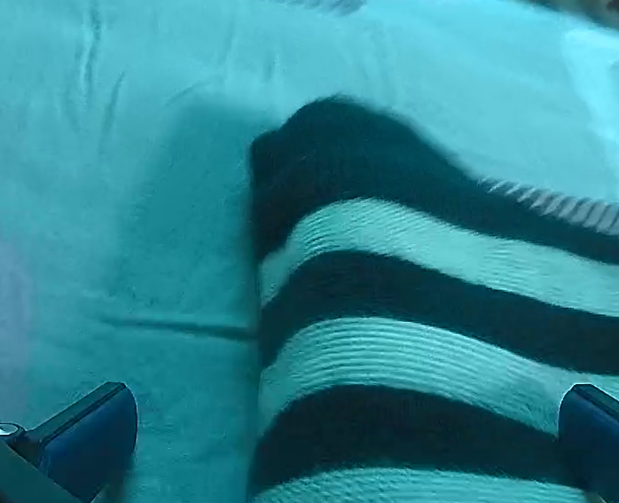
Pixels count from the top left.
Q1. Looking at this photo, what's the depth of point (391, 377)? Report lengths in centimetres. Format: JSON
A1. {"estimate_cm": 13.5}

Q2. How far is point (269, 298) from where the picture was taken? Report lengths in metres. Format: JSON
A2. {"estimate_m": 0.167}

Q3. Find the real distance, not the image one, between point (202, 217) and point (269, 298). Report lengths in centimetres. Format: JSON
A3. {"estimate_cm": 4.6}

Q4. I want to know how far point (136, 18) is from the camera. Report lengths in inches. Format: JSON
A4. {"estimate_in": 9.3}

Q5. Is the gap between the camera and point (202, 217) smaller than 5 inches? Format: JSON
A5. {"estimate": false}

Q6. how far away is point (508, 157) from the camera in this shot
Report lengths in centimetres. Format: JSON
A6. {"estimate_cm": 24.8}

